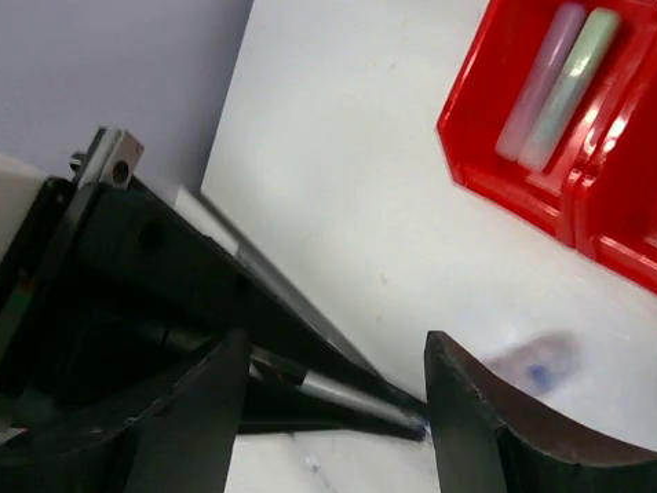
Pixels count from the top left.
pixel x=321, y=57 vs pixel x=142, y=102, which is further away

pixel x=142, y=102

Is it pixel x=409, y=291 or pixel x=18, y=244 that's farther from the camera?

pixel x=409, y=291

In this picture, how far from the camera is pixel x=599, y=91 (cm)?

38.2

